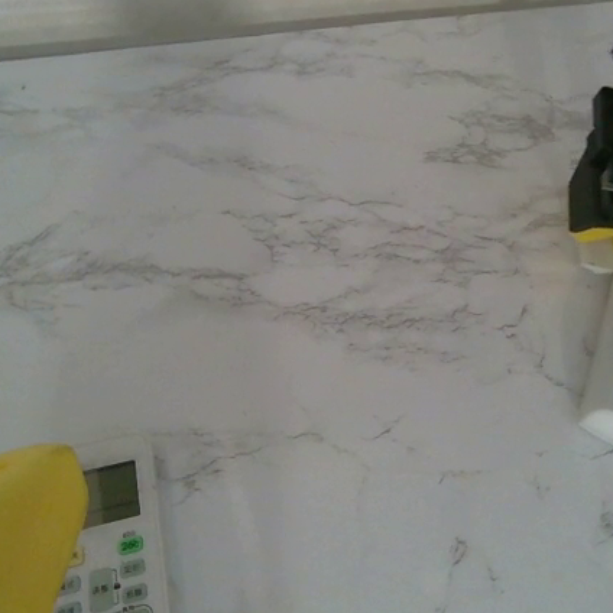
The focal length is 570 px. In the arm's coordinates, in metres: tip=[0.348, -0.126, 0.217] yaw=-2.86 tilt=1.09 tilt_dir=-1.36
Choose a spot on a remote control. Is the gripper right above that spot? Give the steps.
Remote control: at (609, 357)
Going straight down, the gripper lands at: (315, 595)
Gap right in the picture ≈ 0.166 m
Gap up in the picture ≈ 0.128 m
Picture right, in the arm's axes = (cos(yaw), sin(yaw)) = (cos(-2.86), sin(-2.86)) = (-0.961, -0.278)
Picture up, in the arm's axes = (-sin(yaw), cos(yaw)) = (0.278, -0.961)
Move = gap right × picture right + gap up × picture up = 0.166 × (-0.961, -0.278) + 0.128 × (0.278, -0.961) = (-0.124, -0.169) m
Target = tip + move = (0.348, -0.126) + (-0.124, -0.169) = (0.224, -0.295) m
Length of the move = √((-0.124)² + (-0.169)²) = 0.210 m
Lined up (within 0.02 m)? 0.210 ≥ 0.02, so no
